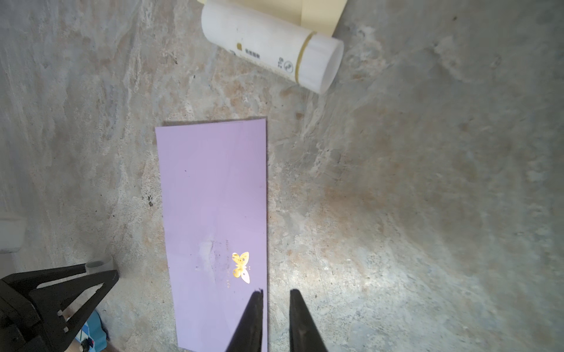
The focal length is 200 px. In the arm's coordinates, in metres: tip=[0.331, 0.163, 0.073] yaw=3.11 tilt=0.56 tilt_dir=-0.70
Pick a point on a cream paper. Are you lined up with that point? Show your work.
Cream paper: pixel (317, 12)
Spot straight below the gripper: (305, 251)
Offset right in the picture ≈ 0.007 m
Offset up in the picture ≈ 0.144 m
Picture right, in the arm's axes = (cos(yaw), sin(yaw)) = (cos(3.11), sin(3.11)) = (-1.000, 0.032)
Picture up, in the arm's axes = (-sin(yaw), cos(yaw)) = (-0.032, -1.000)
Move = offset right × picture right + offset up × picture up = 0.007 × (-1.000, 0.032) + 0.144 × (-0.032, -1.000) = (-0.012, -0.144) m
New position = tip + move = (0.331, 0.163) + (-0.012, -0.144) = (0.319, 0.019) m
Length of the move = √((-0.012)² + (-0.144)²) = 0.144 m
Lined up (within 0.02 m)? 0.144 ≥ 0.02, so no
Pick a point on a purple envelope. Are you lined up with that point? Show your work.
Purple envelope: pixel (210, 198)
Spot straight below the gripper: (305, 251)
Offset right in the picture ≈ -0.084 m
Offset up in the picture ≈ 0.032 m
Picture right, in the arm's axes = (cos(yaw), sin(yaw)) = (cos(3.11), sin(3.11)) = (-1.000, 0.032)
Picture up, in the arm's axes = (-sin(yaw), cos(yaw)) = (-0.032, -1.000)
Move = offset right × picture right + offset up × picture up = -0.084 × (-1.000, 0.032) + 0.032 × (-0.032, -1.000) = (0.083, -0.035) m
New position = tip + move = (0.331, 0.163) + (0.083, -0.035) = (0.414, 0.128) m
Length of the move = √(0.083² + (-0.035)²) = 0.090 m
Lined up (within 0.02 m)? 0.090 ≥ 0.02, so no
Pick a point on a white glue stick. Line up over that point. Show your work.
White glue stick: pixel (268, 42)
Spot straight below the gripper: (305, 251)
Offset right in the picture ≈ -0.017 m
Offset up in the picture ≈ 0.127 m
Picture right, in the arm's axes = (cos(yaw), sin(yaw)) = (cos(3.11), sin(3.11)) = (-1.000, 0.032)
Picture up, in the arm's axes = (-sin(yaw), cos(yaw)) = (-0.032, -1.000)
Move = offset right × picture right + offset up × picture up = -0.017 × (-1.000, 0.032) + 0.127 × (-0.032, -1.000) = (0.013, -0.128) m
New position = tip + move = (0.331, 0.163) + (0.013, -0.128) = (0.344, 0.035) m
Length of the move = √(0.013² + (-0.128)²) = 0.129 m
Already lined up (within 0.02 m)? 0.129 ≥ 0.02, so no
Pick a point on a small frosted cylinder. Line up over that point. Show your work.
Small frosted cylinder: pixel (99, 263)
Spot straight below the gripper: (305, 251)
Offset right in the picture ≈ -0.295 m
Offset up in the picture ≈ -0.069 m
Picture right, in the arm's axes = (cos(yaw), sin(yaw)) = (cos(3.11), sin(3.11)) = (-1.000, 0.032)
Picture up, in the arm's axes = (-sin(yaw), cos(yaw)) = (-0.032, -1.000)
Move = offset right × picture right + offset up × picture up = -0.295 × (-1.000, 0.032) + (-0.069) × (-0.032, -1.000) = (0.297, 0.060) m
New position = tip + move = (0.331, 0.163) + (0.297, 0.060) = (0.628, 0.223) m
Length of the move = √(0.297² + 0.060²) = 0.303 m
Already lined up (within 0.02 m)? 0.303 ≥ 0.02, so no
